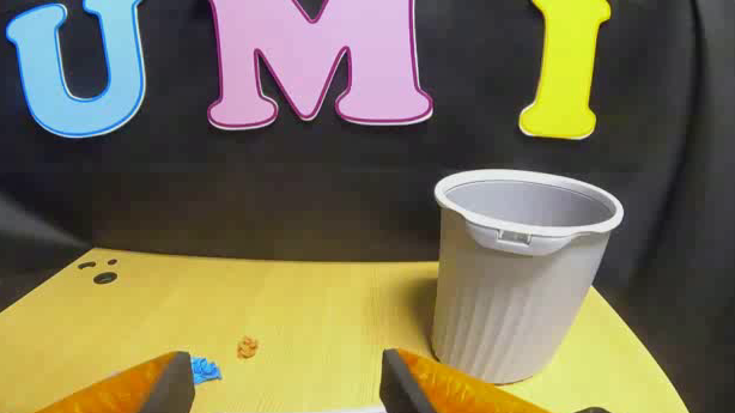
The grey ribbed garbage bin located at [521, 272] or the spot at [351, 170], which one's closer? The grey ribbed garbage bin located at [521, 272].
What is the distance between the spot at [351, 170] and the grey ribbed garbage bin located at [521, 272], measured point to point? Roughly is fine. 368mm.
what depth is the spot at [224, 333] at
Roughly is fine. 530mm.
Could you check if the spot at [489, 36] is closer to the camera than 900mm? Yes.
